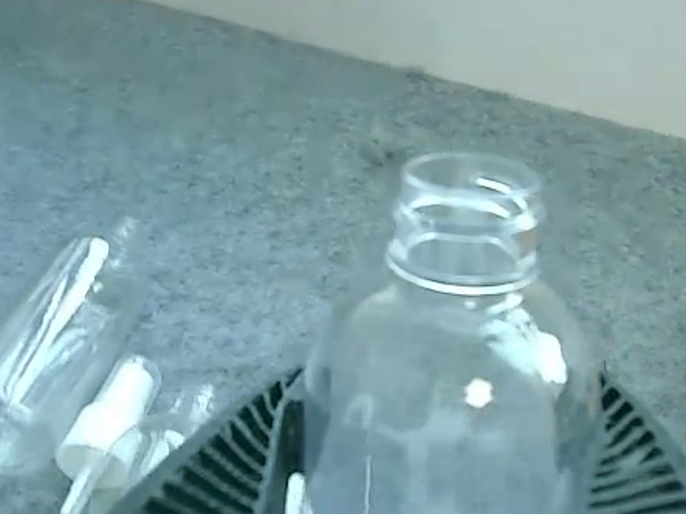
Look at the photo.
Query: How far is the spot at (181,491) from me, looking through this camera, in centimetres? Format: JSON
Result: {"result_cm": 8.9}
Query: Quick one: the spot at (198,260) nearer the lens than the spot at (149,59)? Format: JSON
Result: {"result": true}
Query: What distance separates the spot at (65,400) from the camera, in centimetres? Format: JSON
Result: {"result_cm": 26.7}
Query: quick q: the spot at (339,392) farther from cam than the spot at (451,137)? Format: JSON
Result: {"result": false}
Query: Please tell me the depth of the spot at (550,33) as seen from the camera. Use centimetres. Format: JSON
Result: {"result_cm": 42.6}
Query: Kindly provide the distance between the spot at (550,33) and the spot at (149,59). Use centimetres. Format: JSON
Result: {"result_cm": 27.7}
